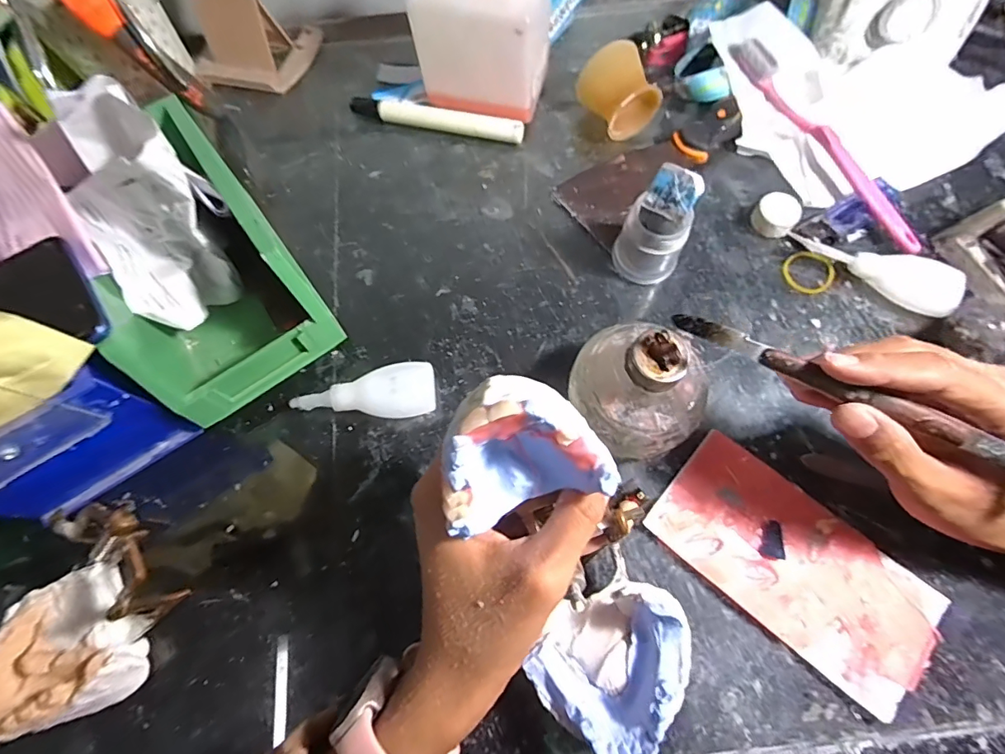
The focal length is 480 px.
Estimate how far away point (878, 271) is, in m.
0.311
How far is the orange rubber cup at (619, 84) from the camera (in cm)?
36.7
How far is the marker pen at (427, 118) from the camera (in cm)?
38.2
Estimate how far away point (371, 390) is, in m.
0.288
